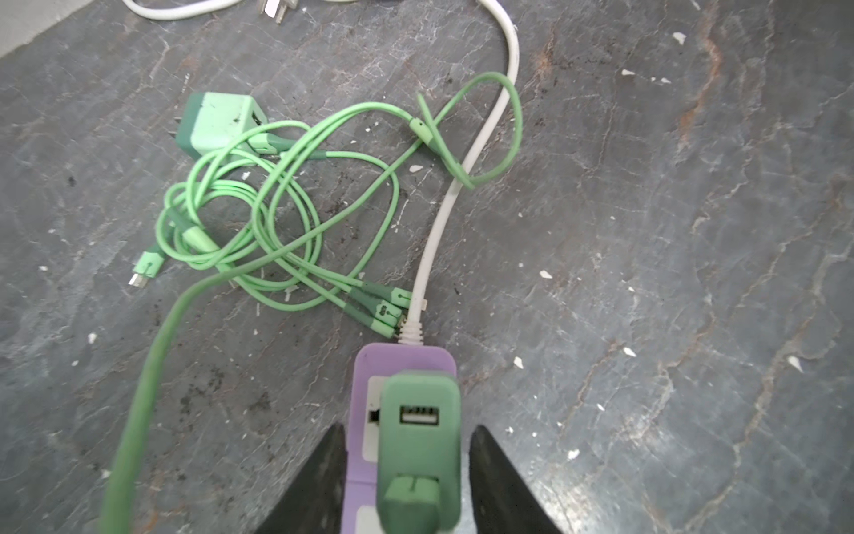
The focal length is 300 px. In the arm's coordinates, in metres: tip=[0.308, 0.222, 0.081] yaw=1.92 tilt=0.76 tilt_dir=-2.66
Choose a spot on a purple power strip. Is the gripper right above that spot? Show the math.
Purple power strip: at (384, 358)
Going straight down, the gripper lands at: (405, 437)
Error right in the picture: about -0.016 m
Error up in the picture: about 0.023 m
Picture right, in the arm's axes = (cos(yaw), sin(yaw)) = (cos(1.92), sin(1.92)) = (-0.342, 0.940)
Picture up, in the arm's axes = (-sin(yaw), cos(yaw)) = (-0.940, -0.342)
Move = error right * picture right + error up * picture up = -0.016 * (-0.342, 0.940) + 0.023 * (-0.940, -0.342) = (-0.016, -0.023) m
New position = tip + move = (0.308, 0.222) + (-0.016, -0.023) = (0.292, 0.199) m
Distance to move = sqrt((-0.016)^2 + (-0.023)^2) = 0.028 m
Lined up (within 0.02 m)? 0.028 >= 0.02, so no
